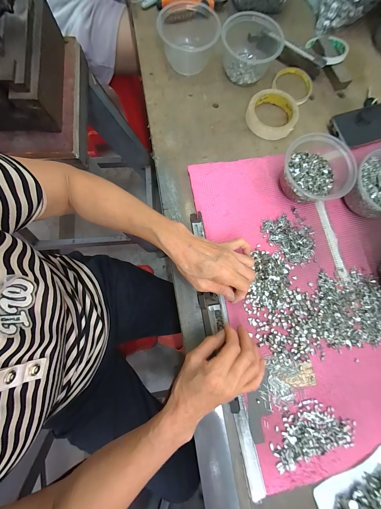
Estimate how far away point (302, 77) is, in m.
0.437
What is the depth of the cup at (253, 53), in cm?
41.2
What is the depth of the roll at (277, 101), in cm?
41.1
